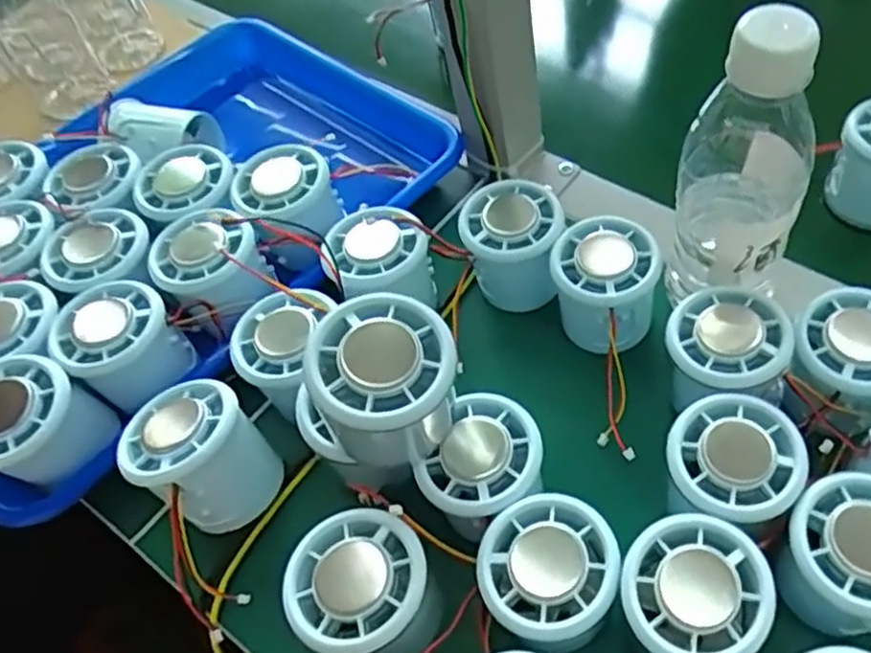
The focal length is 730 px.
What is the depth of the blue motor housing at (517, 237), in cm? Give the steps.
Endpoints: (510, 179), (510, 313)
Real span ≈ 7.7 cm
Span in the image = 313 - 179 = 134 px
Depth = focal length × real span / span in the image = 730 × 7.7 / 134 = 41.9 cm
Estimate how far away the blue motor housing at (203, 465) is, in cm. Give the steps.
Endpoints: (141, 408), (274, 498)
Real span ≈ 7.7 cm
Span in the image = √((274 - 141)² + (498 - 408)²) = 161 px
Depth = focal length × real span / span in the image = 730 × 7.7 / 161 = 34.9 cm
